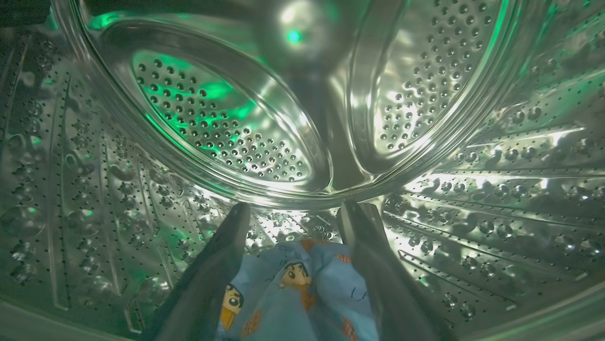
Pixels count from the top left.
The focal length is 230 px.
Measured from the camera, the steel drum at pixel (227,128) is 14.1 inches away.
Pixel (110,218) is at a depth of 9.7 inches.
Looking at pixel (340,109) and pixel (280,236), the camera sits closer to pixel (340,109).
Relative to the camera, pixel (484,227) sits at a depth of 9.9 inches.
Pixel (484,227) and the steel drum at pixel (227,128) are 14.0 inches apart.
